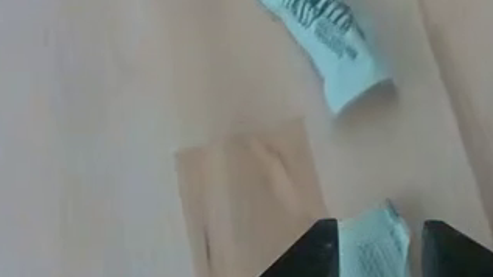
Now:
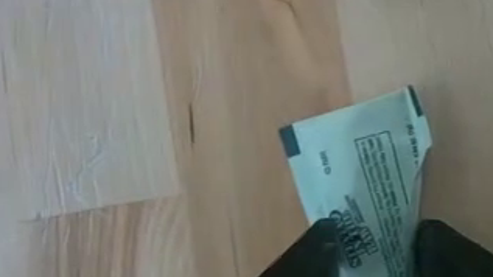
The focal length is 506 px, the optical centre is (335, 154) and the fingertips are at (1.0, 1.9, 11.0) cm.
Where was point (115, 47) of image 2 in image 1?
[147, 193]
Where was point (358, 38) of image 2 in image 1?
[331, 177]
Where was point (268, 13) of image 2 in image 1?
[262, 161]
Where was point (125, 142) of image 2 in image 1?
[157, 266]
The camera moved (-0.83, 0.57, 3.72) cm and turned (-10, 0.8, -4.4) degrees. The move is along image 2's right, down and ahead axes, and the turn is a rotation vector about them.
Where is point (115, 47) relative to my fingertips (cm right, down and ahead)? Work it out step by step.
Same point in image 1: (147, 193)
Lens distortion: small
Corrected for the turn = (147, 193) rotated by (10, -0.8, 4.4) degrees = (139, 90)
Parallax in y = 90 − 47 = 43 px
Pixels from centre = 90 − 154 = -64 px
Depth = (focal length × move down − pixels from centre × move ahead) ÷ parallax = (506 × 0.57 − (-64) × 3.72) ÷ 43 = (288.42 − (-238.08)) ÷ 43 = 526.5 ÷ 43 = 12.2 cm
Right of the camera = (x − centre x) × depth ÷ focal length = (115 − 335) × 12.2 ÷ 506 = -5.3 cm
Down from the camera = (y − centre y) × depth ÷ focal length = (47 − 154) × 12.2 ÷ 506 = -2.6 cm
From the fingertips = (right, down, depth) − fingertips = (-5.3, -2.6, 12.2) − (1.0, 1.9, 11.0) = (-6.3, -4.5, 1.2) cm
Would closing now pinch that exact spot? no
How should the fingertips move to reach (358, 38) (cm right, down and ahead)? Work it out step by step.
Same point in image 1: (331, 177)
Lens distortion: small
Corrected for the turn = (331, 177) rotated by (10, -0.8, 4.4) degrees = (326, 88)
Parallax in y = 88 − 38 = 50 px
Pixels from centre = 88 − 154 = -66 px
Depth = (focal length × move down − pixels from centre × move ahead) ÷ parallax = (506 × 0.57 − (-66) × 3.72) ÷ 50 = (288.42 − (-245.52)) ÷ 50 = 533.94 ÷ 50 = 10.7 cm
Right of the camera = (x − centre x) × depth ÷ focal length = (358 − 335) × 10.7 ÷ 506 = 0.5 cm
Down from the camera = (y − centre y) × depth ÷ focal length = (38 − 154) × 10.7 ÷ 506 = -2.5 cm
From the fingertips = (right, down, depth) − fingertips = (0.5, -2.5, 10.7) − (1.0, 1.9, 11.0) = (-0.5, -4.4, -0.3) cm
Would closing now pinch that exact spot? no
